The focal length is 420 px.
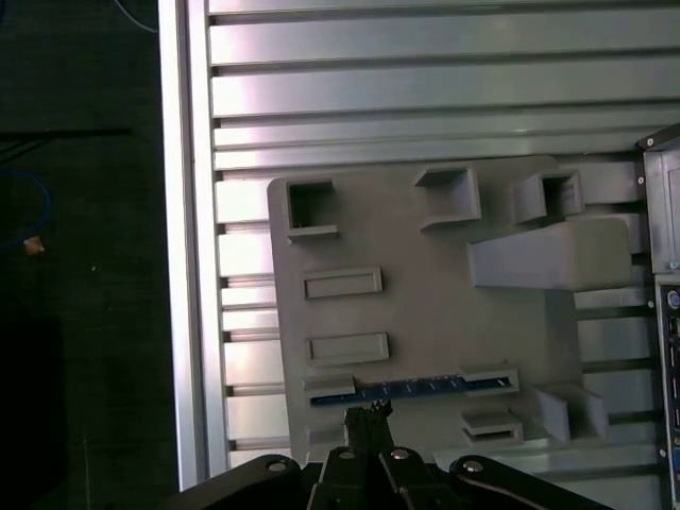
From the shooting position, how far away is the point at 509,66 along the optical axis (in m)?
0.32

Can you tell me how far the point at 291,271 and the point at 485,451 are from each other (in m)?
0.19

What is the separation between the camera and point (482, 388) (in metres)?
0.28

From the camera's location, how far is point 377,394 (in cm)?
28.4

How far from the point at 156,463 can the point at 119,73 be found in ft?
3.44

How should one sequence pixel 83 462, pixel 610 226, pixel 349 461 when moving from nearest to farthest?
1. pixel 349 461
2. pixel 610 226
3. pixel 83 462

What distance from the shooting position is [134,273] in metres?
1.10

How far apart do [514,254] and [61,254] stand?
1210 mm

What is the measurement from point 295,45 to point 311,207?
0.13 m

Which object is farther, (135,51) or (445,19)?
(135,51)

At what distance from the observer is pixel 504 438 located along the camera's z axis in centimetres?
28.0

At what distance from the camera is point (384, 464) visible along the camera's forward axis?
116mm

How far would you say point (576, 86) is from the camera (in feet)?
1.05

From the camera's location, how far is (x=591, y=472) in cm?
31.3

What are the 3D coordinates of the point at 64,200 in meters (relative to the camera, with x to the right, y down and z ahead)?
(-0.733, -0.162, 1.115)

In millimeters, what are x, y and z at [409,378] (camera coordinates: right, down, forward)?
(51, 85, 303)

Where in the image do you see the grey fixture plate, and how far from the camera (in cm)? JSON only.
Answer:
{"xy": [425, 308], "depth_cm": 30.4}

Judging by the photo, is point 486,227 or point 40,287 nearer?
point 486,227
